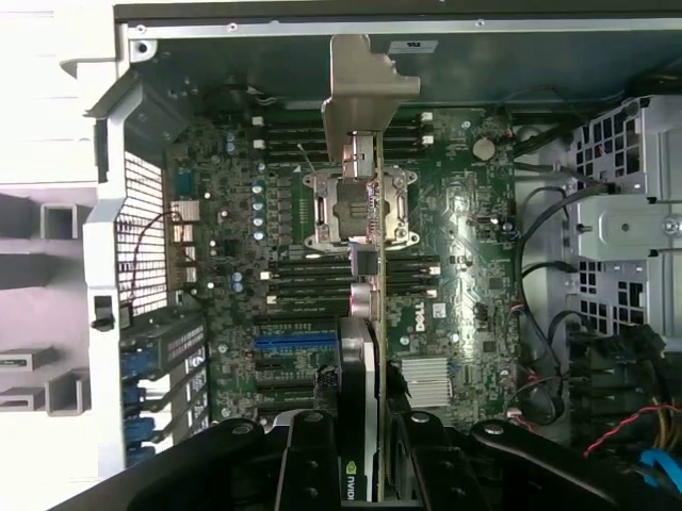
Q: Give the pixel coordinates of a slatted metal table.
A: Not found
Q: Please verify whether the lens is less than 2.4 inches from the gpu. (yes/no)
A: No
